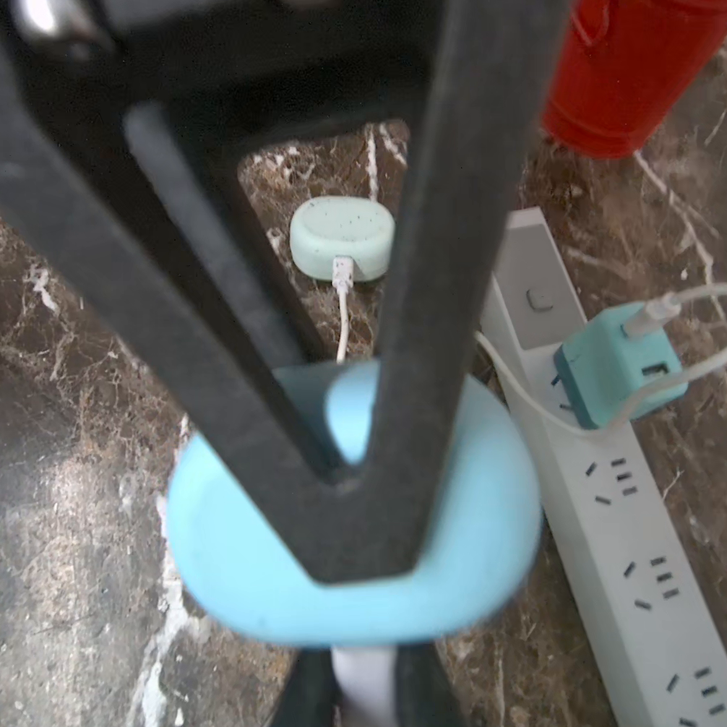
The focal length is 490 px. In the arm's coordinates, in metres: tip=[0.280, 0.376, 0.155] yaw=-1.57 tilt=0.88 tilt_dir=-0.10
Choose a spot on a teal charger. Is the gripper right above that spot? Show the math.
Teal charger: at (621, 374)
Spot straight below the gripper: (366, 646)
Offset right in the image: about 0.111 m
Offset up in the image: about 0.086 m
Image right, in the arm's axes = (cos(yaw), sin(yaw)) = (cos(-1.57), sin(-1.57)) = (0.001, -1.000)
Image up, in the arm's axes = (-sin(yaw), cos(yaw)) = (1.000, 0.001)
Move = offset right * image right + offset up * image up = 0.111 * (0.001, -1.000) + 0.086 * (1.000, 0.001) = (0.086, -0.111) m
Target = tip + move = (0.280, 0.376) + (0.086, -0.111) = (0.366, 0.265) m
Distance to move = sqrt(0.086^2 + (-0.111)^2) = 0.140 m
Lined up (within 0.02 m)? 0.140 >= 0.02, so no
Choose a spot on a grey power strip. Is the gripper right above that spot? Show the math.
Grey power strip: at (641, 576)
Spot straight below the gripper: (366, 646)
Offset right in the image: about 0.134 m
Offset up in the image: about 0.017 m
Image right, in the arm's axes = (cos(yaw), sin(yaw)) = (cos(-1.57), sin(-1.57)) = (0.001, -1.000)
Image up, in the arm's axes = (-sin(yaw), cos(yaw)) = (1.000, 0.001)
Move = offset right * image right + offset up * image up = 0.134 * (0.001, -1.000) + 0.017 * (1.000, 0.001) = (0.017, -0.134) m
Target = tip + move = (0.280, 0.376) + (0.017, -0.134) = (0.297, 0.242) m
Distance to move = sqrt(0.017^2 + (-0.134)^2) = 0.135 m
Lined up (within 0.02 m)? 0.135 >= 0.02, so no
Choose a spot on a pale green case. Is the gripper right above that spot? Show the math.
Pale green case: at (343, 239)
Spot straight below the gripper: (366, 646)
Offset right in the image: about 0.000 m
Offset up in the image: about 0.170 m
Image right, in the arm's axes = (cos(yaw), sin(yaw)) = (cos(-1.57), sin(-1.57)) = (0.001, -1.000)
Image up, in the arm's axes = (-sin(yaw), cos(yaw)) = (1.000, 0.001)
Move = offset right * image right + offset up * image up = 0.000 * (0.001, -1.000) + 0.170 * (1.000, 0.001) = (0.170, 0.000) m
Target = tip + move = (0.280, 0.376) + (0.170, 0.000) = (0.450, 0.376) m
Distance to move = sqrt(0.170^2 + 0.000^2) = 0.170 m
Lined up (within 0.02 m)? 0.170 >= 0.02, so no
